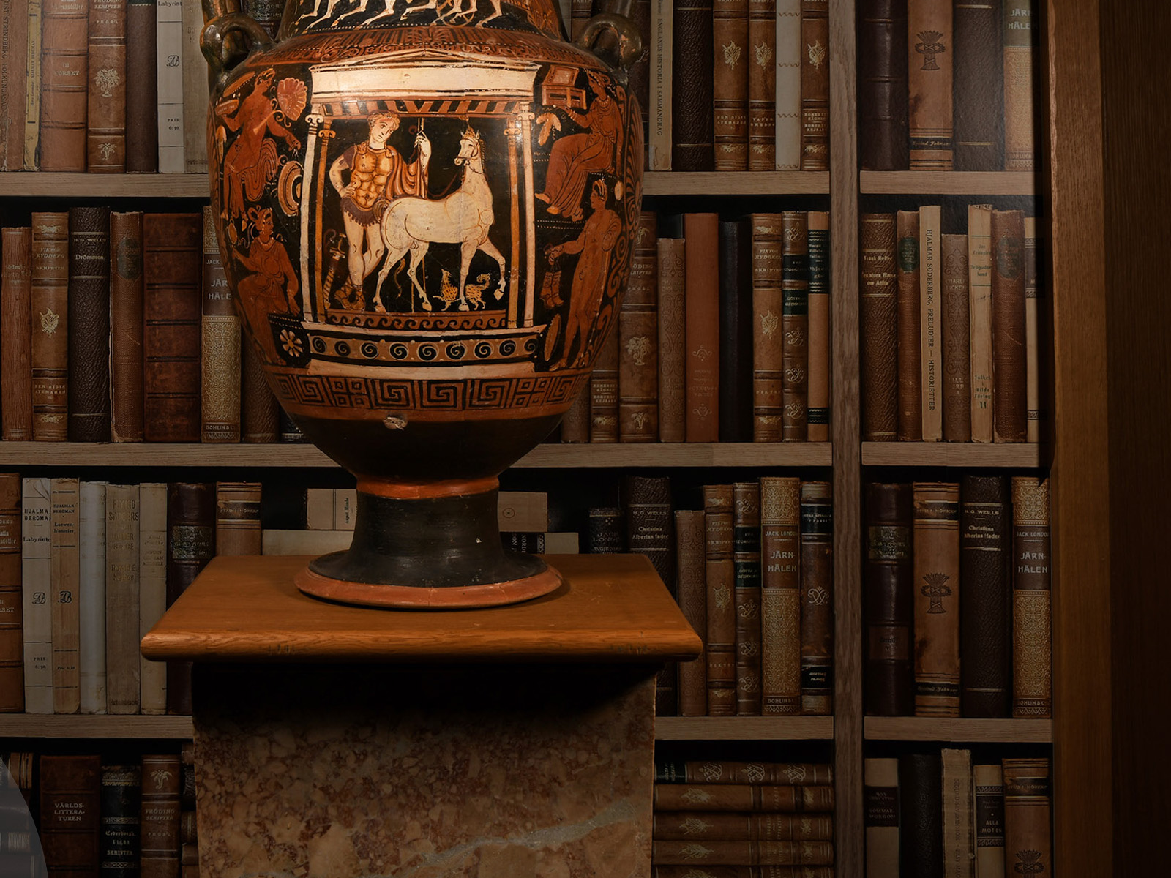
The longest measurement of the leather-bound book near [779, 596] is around 0.22 m.
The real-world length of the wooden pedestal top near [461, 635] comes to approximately 0.40 m.
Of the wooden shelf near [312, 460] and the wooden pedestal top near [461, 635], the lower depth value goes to the wooden pedestal top.
